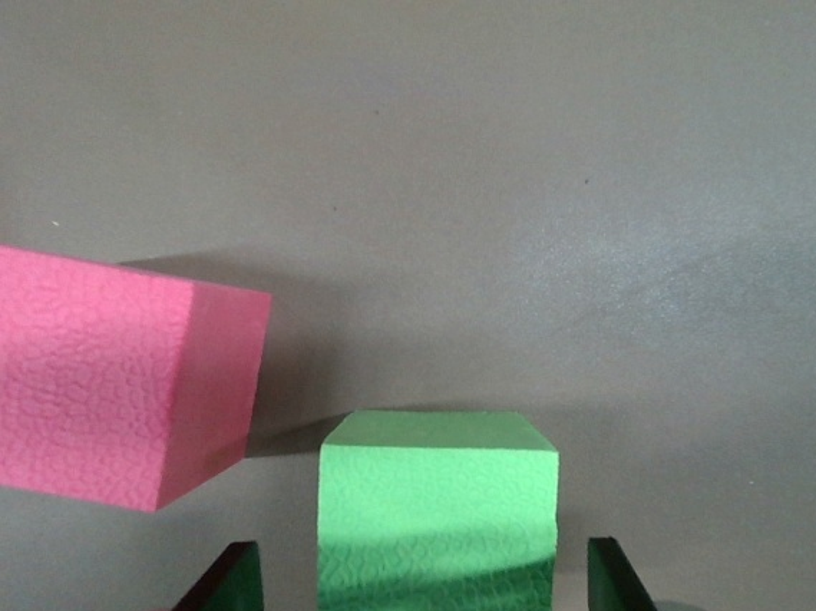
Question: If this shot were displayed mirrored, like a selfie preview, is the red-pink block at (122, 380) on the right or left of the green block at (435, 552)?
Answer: right

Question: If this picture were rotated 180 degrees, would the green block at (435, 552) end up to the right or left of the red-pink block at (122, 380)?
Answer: left

